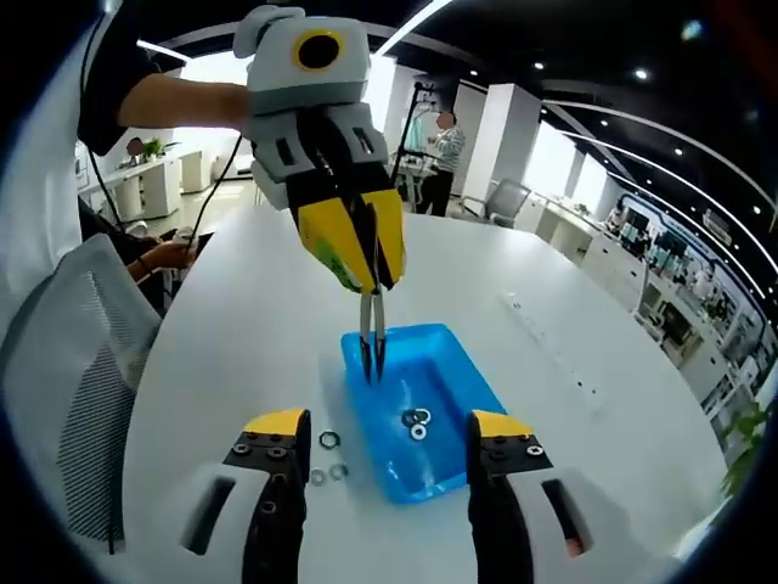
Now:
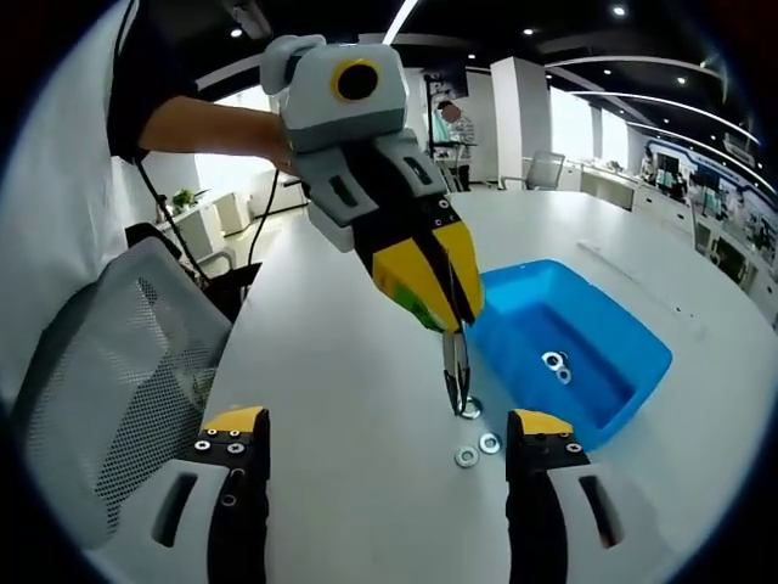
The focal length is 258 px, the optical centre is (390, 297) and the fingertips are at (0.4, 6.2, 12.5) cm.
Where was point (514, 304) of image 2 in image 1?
[402, 357]
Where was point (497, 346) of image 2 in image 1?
[361, 399]
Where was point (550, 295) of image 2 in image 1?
[434, 353]
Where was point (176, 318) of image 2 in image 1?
[116, 310]
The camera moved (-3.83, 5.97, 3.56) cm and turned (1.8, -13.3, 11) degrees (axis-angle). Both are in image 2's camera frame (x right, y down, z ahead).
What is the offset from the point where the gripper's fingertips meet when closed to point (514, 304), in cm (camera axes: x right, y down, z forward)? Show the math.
In image 1: (402, 357)
Lens distortion: small
Corrected for the turn = (402, 357) rotated by (-1.8, 13.3, -11) degrees = (477, 359)
Parallax in y = 359 - 304 = 55 px
Pixels from centre = 359 - 297 = 62 px
Depth = (focal length * move down - pixels from centre * move ahead) / parallax = (258 * 5.97 - 62 * 3.56) / 55 = (1540.26 - 220.72) / 55 = 1319.54 / 55 = 24.0 cm
Right of the camera: about 12.7 cm
Down from the camera: about 0.7 cm
Offset = (right, down, depth) - fingertips = (12.7, 0.7, 24.0) - (0.4, 6.2, 12.5) = (12.3, -5.5, 11.5) cm
Is that point where the fingertips would close? no
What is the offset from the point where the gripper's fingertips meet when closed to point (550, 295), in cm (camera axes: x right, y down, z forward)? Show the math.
In image 1: (434, 353)
Lens distortion: large, but it has little effect on this depth
Corrected for the turn = (434, 353) rotated by (-1.8, 13.3, -11) degrees = (512, 350)
Parallax in y = 350 - 295 = 55 px
Pixels from centre = 350 - 297 = 53 px
Depth = (focal length * move down - pixels from centre * move ahead) / parallax = (258 * 5.97 - 53 * 3.56) / 55 = (1540.26 - 188.68) / 55 = 1351.58 / 55 = 24.6 cm
Right of the camera: about 17.7 cm
Down from the camera: about -0.3 cm
Offset = (right, down, depth) - fingertips = (17.7, -0.3, 24.6) - (0.4, 6.2, 12.5) = (17.3, -6.5, 12.1) cm
Is that point where the fingertips would close? no
